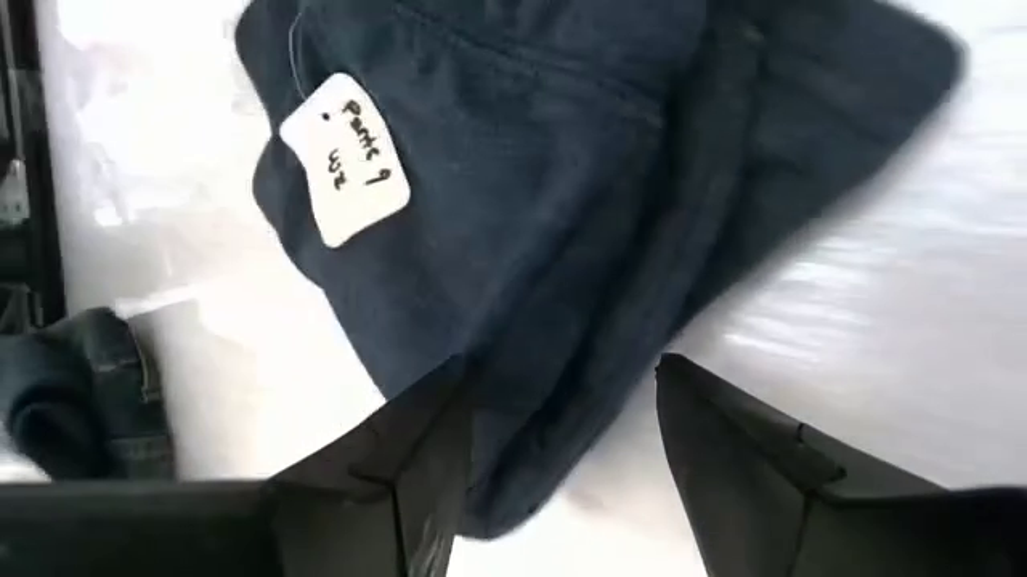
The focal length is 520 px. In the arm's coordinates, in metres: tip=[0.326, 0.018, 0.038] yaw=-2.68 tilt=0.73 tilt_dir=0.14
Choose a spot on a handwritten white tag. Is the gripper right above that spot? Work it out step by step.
Handwritten white tag: pixel (344, 157)
Spot straight below the gripper: (617, 357)
Offset right in the picture ~ -0.092 m
Offset up in the picture ~ 0.051 m
Picture right, in the arm's axes = (cos(yaw), sin(yaw)) = (cos(-2.68), sin(-2.68)) = (-0.895, -0.445)
Picture up, in the arm's axes = (-sin(yaw), cos(yaw)) = (0.445, -0.895)
Move = offset right * picture right + offset up * picture up = -0.092 * (-0.895, -0.445) + 0.051 * (0.445, -0.895) = (0.105, -0.005) m
Target = tip + move = (0.326, 0.018) + (0.105, -0.005) = (0.431, 0.013) m
Length of the move = sqrt(0.105**2 + (-0.005)**2) = 0.105 m
Lined up (within 0.02 m)? 0.105 >= 0.02, so no
